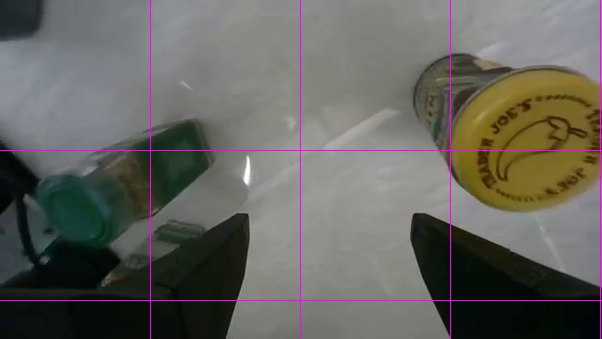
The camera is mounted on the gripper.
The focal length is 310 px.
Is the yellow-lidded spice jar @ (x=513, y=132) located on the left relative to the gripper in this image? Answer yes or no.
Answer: no
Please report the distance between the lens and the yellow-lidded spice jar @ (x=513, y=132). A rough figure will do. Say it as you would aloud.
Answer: ten centimetres
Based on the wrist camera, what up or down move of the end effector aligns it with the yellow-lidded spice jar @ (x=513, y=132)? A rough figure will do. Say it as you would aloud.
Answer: three centimetres up
